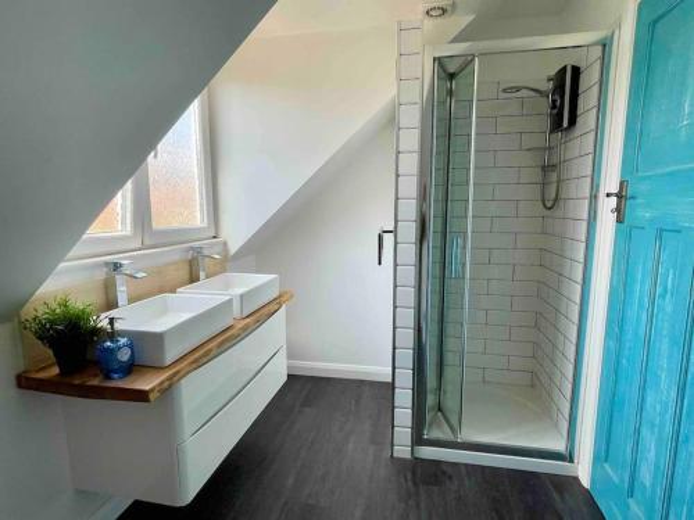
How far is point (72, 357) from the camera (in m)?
1.138
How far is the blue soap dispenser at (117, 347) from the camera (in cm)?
110.6
